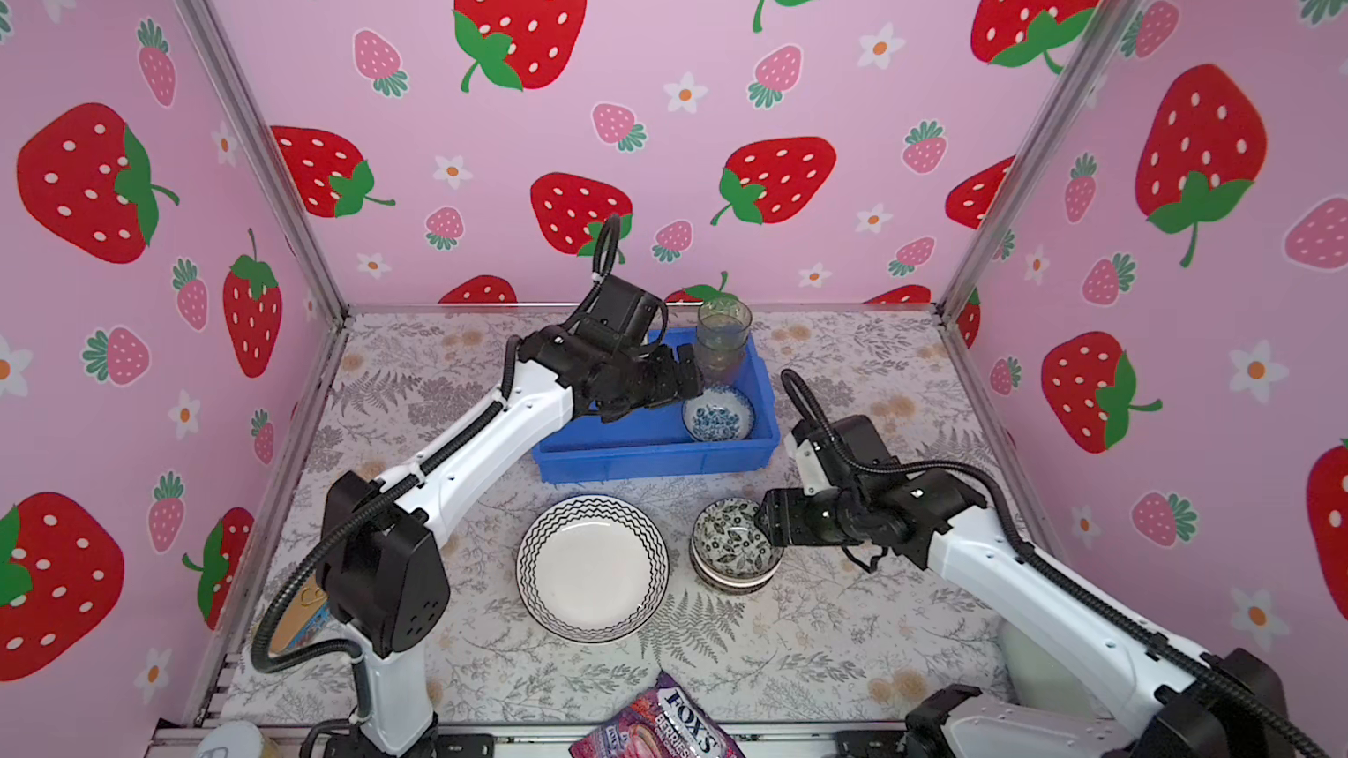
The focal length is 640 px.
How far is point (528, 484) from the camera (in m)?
1.004
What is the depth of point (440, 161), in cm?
104.2
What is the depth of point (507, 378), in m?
0.561
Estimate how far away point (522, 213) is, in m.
1.122
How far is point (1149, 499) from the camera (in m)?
0.812
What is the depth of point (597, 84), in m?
0.949
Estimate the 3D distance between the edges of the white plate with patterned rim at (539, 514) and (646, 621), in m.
0.206
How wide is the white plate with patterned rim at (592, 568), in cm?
20.3
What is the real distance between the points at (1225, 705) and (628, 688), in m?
0.576
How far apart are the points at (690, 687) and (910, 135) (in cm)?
88.0
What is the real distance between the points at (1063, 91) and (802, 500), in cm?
72.8
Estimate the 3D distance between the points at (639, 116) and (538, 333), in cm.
52.6
